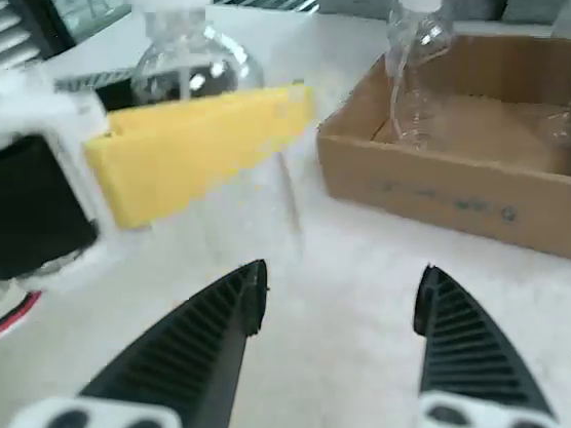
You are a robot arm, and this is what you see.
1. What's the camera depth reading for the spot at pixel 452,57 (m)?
0.372 metres.
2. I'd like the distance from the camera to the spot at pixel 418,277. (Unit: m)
0.279 metres.
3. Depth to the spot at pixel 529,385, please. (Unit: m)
0.084 metres.
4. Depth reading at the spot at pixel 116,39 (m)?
0.650 metres.
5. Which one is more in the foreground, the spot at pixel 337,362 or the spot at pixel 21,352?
The spot at pixel 337,362.
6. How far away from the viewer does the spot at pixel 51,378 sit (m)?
0.272 metres.
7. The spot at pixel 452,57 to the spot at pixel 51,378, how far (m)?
0.363 metres.
